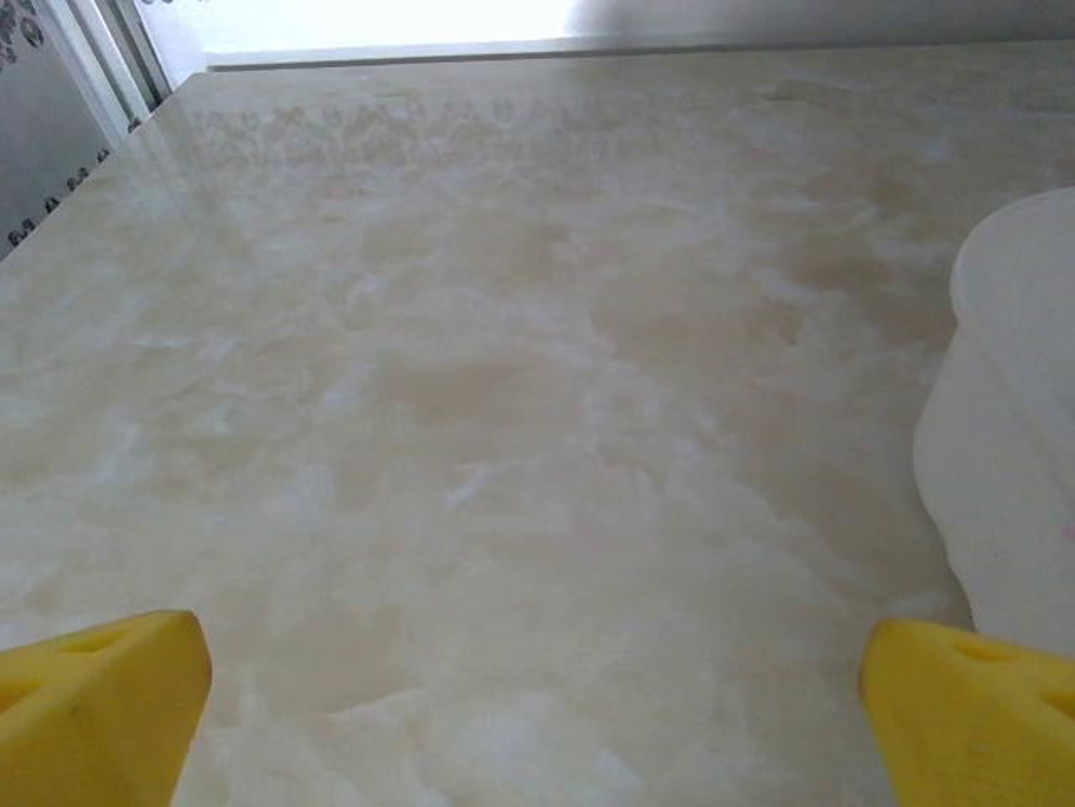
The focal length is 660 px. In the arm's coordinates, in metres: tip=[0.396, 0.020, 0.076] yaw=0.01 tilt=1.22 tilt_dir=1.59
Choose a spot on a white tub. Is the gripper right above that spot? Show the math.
White tub: pixel (986, 525)
Spot straight below the gripper: (542, 776)
Offset right in the picture: about 0.103 m
Offset up in the picture: about 0.045 m
Picture right, in the arm's axes = (cos(yaw), sin(yaw)) = (cos(0.01), sin(0.01)) = (1.000, 0.010)
Picture up, in the arm's axes = (-sin(yaw), cos(yaw)) = (-0.010, 1.000)
Move = offset right * picture right + offset up * picture up = 0.103 * (1.000, 0.010) + 0.045 * (-0.010, 1.000) = (0.103, 0.046) m
Target = tip + move = (0.396, 0.020) + (0.103, 0.046) = (0.499, 0.066) m
Distance to move = sqrt(0.103^2 + 0.046^2) = 0.113 m
Lined up (within 0.02 m)? 0.113 >= 0.02, so no
